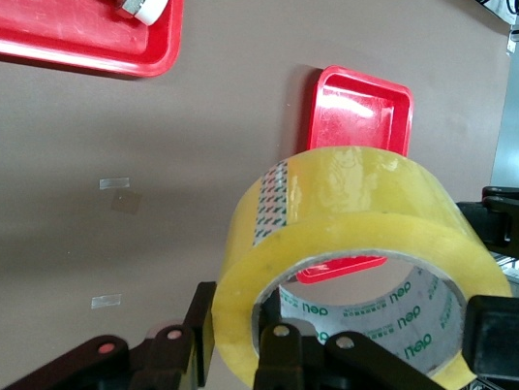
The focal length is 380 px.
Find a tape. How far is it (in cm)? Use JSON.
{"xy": [330, 203], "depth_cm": 12.0}
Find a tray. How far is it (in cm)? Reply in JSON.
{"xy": [14, 6], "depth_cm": 32.3}
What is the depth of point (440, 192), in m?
0.139
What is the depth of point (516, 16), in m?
1.035
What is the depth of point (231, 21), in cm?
46.6
